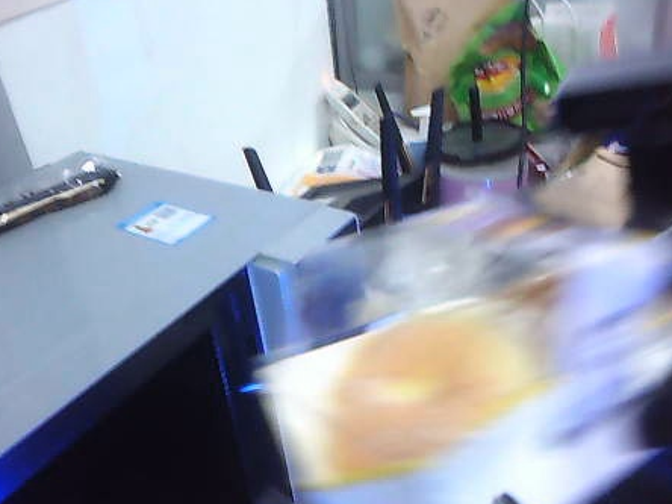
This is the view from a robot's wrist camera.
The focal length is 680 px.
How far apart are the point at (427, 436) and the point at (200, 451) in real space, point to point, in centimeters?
It's about 37 cm.

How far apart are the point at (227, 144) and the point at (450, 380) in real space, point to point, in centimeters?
It's about 90 cm.

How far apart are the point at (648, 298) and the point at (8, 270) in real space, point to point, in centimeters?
It's about 42 cm.

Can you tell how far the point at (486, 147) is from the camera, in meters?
Depth: 1.01 m.

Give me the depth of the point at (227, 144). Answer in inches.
40 in, roughly.

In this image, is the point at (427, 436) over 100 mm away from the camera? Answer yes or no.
Yes.

